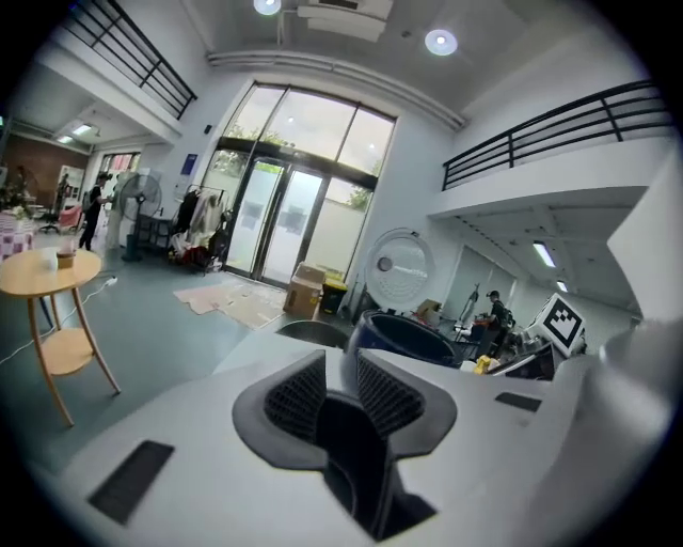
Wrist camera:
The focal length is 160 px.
measured depth of point <229, 152>: 2.96 m.
estimated depth of point <424, 208>: 3.43 m.
range to point <371, 203>: 3.40 m.
direct distance point <483, 239>–point <219, 301>: 6.33 m.
point <326, 235> z-depth: 3.57 m.
measured distance point <326, 235> to point <424, 208>: 2.40 m.
farther from viewpoint point <219, 301> vs point <483, 239>: Point <483, 239>.
